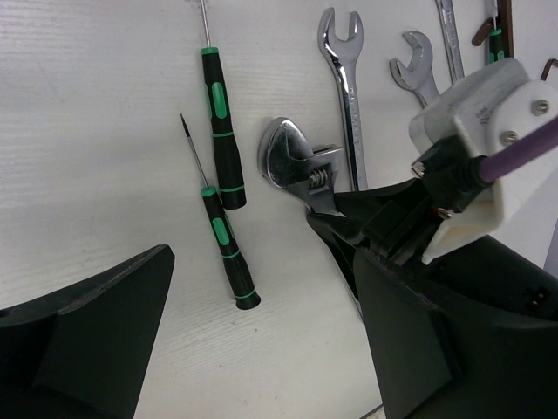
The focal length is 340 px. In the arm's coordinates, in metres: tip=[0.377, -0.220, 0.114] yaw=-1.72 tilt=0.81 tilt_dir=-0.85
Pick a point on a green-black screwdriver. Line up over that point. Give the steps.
Green-black screwdriver: at (247, 297)
Where the gripper would land: (188, 206)
Gap right in the picture ≈ 0.034 m
Gap up in the picture ≈ -0.071 m
Picture right, in the arm's axes = (cos(yaw), sin(yaw)) = (cos(-1.72), sin(-1.72)) = (-0.149, -0.989)
Picture up, in the arm's axes = (-sin(yaw), cos(yaw)) = (0.989, -0.149)
Move = gap right * picture right + gap up * picture up = 0.034 * (-0.149, -0.989) + (-0.071) * (0.989, -0.149) = (-0.075, -0.023) m
New position = tip + move = (0.377, -0.220) + (-0.075, -0.023) = (0.302, -0.243) m
Length of the move = sqrt((-0.075)^2 + (-0.023)^2) = 0.078 m
Lined up to begin with (within 0.02 m)? 0.078 >= 0.02, so no
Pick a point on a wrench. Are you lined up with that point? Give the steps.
Wrench: at (415, 78)
Where the gripper would land: (188, 206)
Gap right in the picture ≈ 0.200 m
Gap up in the picture ≈ 0.087 m
Picture right, in the arm's axes = (cos(yaw), sin(yaw)) = (cos(-1.72), sin(-1.72)) = (-0.149, -0.989)
Picture up, in the arm's axes = (-sin(yaw), cos(yaw)) = (0.989, -0.149)
Move = gap right * picture right + gap up * picture up = 0.200 * (-0.149, -0.989) + 0.087 * (0.989, -0.149) = (0.056, -0.211) m
New position = tip + move = (0.377, -0.220) + (0.056, -0.211) = (0.433, -0.431) m
Length of the move = sqrt(0.056^2 + (-0.211)^2) = 0.218 m
Lined up (within 0.02 m)? 0.218 >= 0.02, so no
